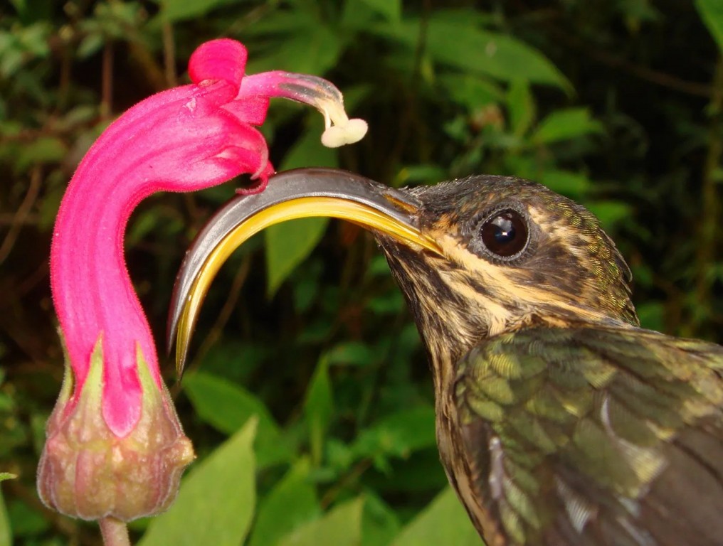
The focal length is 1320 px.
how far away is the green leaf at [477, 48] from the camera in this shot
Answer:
25.7 centimetres
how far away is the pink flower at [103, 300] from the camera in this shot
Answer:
12.8 centimetres
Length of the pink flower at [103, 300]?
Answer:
4.8 centimetres
